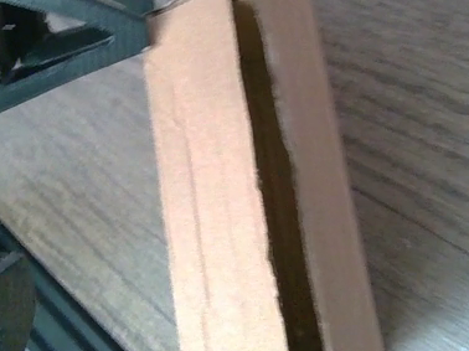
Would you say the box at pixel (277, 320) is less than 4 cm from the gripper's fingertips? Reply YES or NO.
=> NO
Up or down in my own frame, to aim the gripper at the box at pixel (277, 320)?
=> down
